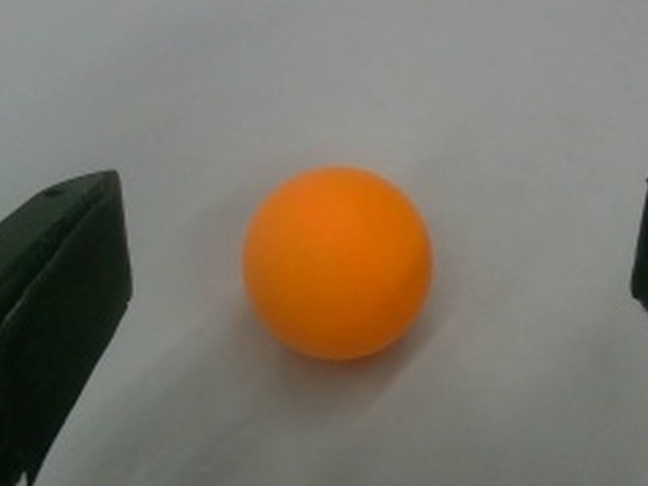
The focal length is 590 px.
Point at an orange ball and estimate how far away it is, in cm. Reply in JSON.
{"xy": [337, 248], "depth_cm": 11.1}
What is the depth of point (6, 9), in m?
0.18
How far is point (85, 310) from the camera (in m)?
0.08
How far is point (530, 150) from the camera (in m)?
0.17
